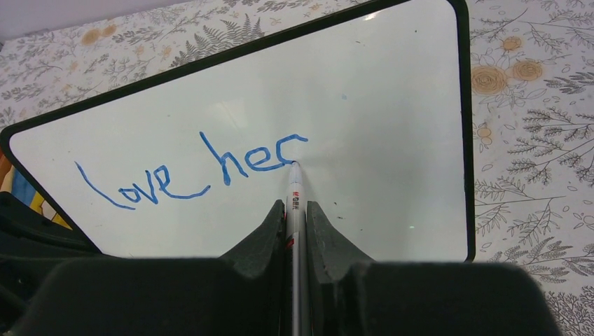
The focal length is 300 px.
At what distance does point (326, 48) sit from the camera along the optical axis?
6.20 inches

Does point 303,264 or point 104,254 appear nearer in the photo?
point 303,264

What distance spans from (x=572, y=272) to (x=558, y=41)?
0.801 feet

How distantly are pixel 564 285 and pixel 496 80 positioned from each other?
0.209 m

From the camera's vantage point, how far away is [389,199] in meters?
0.205

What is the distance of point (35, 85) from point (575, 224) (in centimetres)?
79.2

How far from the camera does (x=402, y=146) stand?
0.184m

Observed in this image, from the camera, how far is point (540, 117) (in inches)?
11.79

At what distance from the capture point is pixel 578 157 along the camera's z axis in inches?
10.95

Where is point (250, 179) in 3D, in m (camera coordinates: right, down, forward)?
(-0.033, 0.005, 0.204)

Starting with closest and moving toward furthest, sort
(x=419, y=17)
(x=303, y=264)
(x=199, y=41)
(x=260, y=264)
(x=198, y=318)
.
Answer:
(x=198, y=318)
(x=260, y=264)
(x=303, y=264)
(x=419, y=17)
(x=199, y=41)

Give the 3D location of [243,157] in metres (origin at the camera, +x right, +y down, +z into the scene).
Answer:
(-0.037, -0.009, 0.195)

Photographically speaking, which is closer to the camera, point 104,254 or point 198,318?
point 198,318

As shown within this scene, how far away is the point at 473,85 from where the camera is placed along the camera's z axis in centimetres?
33.1

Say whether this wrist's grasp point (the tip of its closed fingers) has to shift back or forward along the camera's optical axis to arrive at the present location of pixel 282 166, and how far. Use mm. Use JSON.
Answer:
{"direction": "forward", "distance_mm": 47}

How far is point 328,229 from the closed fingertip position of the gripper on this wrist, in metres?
0.047

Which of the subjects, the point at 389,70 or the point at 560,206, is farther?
the point at 560,206

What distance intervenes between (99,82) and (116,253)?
372 mm

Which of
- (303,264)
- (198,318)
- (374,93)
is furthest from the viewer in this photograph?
(374,93)

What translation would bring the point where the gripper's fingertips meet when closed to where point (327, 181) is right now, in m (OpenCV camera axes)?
(0.019, -0.012, 0.052)

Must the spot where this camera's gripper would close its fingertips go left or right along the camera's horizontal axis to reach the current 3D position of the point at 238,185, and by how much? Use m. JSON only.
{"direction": "left", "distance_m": 0.041}

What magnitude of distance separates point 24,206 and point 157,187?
14.6 centimetres

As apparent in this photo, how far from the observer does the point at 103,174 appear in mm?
209

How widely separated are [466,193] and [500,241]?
4.25 inches

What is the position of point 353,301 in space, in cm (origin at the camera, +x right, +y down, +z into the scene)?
(0.8, 1.9, 4.4)

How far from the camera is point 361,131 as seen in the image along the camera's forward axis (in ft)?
0.592

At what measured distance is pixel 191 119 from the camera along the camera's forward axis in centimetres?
18.3
